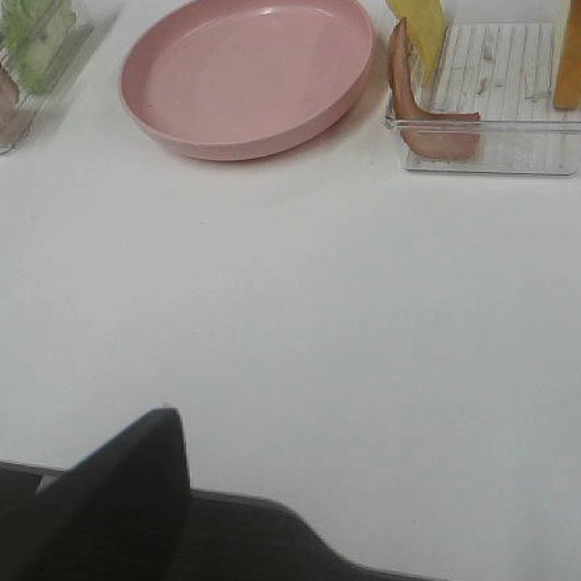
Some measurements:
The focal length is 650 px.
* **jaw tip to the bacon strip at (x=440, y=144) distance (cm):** 33.8
